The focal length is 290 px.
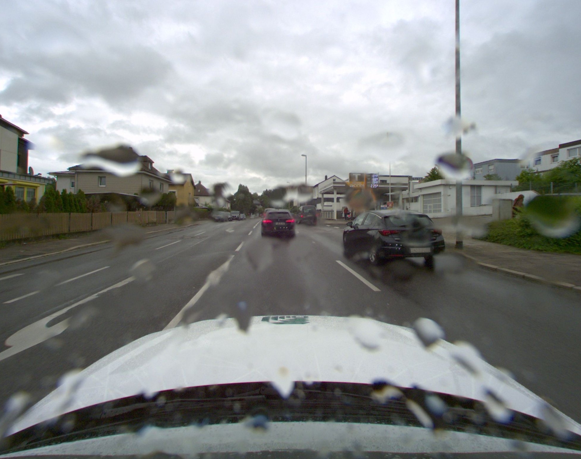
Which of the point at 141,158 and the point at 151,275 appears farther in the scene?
the point at 141,158

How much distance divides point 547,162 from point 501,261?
51.9 meters

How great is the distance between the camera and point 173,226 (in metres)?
25.3

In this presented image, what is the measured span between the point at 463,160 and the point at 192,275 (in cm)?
872

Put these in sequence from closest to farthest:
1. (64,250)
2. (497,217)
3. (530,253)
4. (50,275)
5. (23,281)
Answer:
1. (23,281)
2. (50,275)
3. (530,253)
4. (64,250)
5. (497,217)

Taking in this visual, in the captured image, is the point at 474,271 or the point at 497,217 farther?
the point at 497,217

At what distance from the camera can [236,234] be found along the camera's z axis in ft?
57.4

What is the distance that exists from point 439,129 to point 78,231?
1728cm

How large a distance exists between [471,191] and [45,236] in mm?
36083

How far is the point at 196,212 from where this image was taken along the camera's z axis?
41.6m

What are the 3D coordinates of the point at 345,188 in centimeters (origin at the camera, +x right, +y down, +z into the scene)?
(808, -607, 4290)

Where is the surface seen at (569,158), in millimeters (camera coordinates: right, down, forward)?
(38238, -9724, 40252)

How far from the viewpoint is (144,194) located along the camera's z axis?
97.3ft

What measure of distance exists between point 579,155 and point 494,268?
156 ft

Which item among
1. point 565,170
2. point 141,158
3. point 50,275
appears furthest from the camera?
point 141,158

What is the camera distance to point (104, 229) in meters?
17.1

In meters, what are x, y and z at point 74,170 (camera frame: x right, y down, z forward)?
(-26.40, -7.08, 33.59)

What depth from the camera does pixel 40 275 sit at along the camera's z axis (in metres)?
6.84

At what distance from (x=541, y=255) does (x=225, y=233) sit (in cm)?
1515

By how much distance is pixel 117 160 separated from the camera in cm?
3545

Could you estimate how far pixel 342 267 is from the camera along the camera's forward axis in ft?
24.0

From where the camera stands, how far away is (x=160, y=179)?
4100cm
